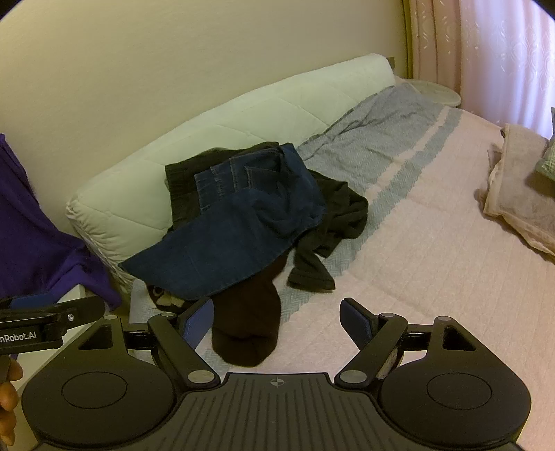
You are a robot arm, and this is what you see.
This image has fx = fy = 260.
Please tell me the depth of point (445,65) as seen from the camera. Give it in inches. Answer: 45.1
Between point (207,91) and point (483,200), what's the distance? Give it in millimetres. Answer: 906
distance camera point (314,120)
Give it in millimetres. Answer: 832
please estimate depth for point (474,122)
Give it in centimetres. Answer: 83.6
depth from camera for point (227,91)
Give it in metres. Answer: 0.740
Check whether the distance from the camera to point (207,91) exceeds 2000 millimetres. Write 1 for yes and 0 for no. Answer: 0
